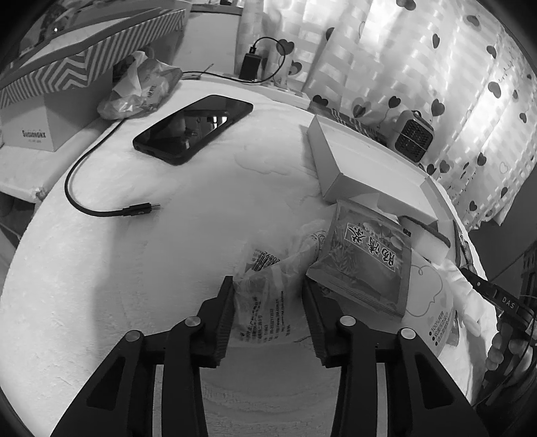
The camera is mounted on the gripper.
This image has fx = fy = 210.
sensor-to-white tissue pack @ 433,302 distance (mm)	106
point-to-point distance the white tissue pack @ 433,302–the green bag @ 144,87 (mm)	417
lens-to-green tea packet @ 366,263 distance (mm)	113
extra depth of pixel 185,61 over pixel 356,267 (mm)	283
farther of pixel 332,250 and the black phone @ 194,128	black phone @ 194,128
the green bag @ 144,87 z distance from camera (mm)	216
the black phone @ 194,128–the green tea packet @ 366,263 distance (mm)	210
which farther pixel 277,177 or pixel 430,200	pixel 430,200
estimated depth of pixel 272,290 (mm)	105
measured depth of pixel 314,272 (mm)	106
